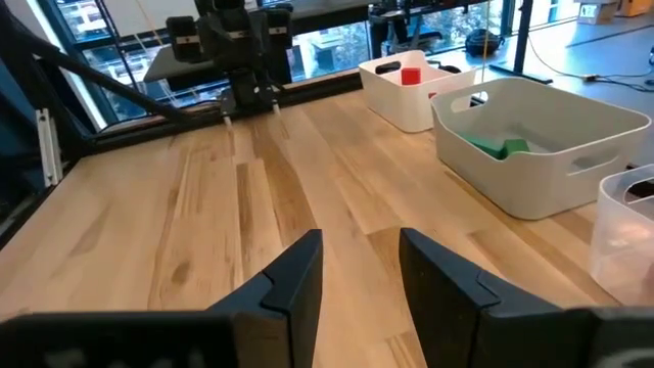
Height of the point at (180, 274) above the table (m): 0.000
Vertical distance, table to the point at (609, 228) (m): 0.058
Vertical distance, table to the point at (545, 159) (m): 0.078
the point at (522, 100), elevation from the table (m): 0.054
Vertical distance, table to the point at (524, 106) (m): 0.047
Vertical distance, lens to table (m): 0.240
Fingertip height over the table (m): 0.165
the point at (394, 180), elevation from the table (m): 0.000
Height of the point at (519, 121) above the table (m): 0.025
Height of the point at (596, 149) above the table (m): 0.075
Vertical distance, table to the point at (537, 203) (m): 0.025
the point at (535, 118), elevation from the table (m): 0.034
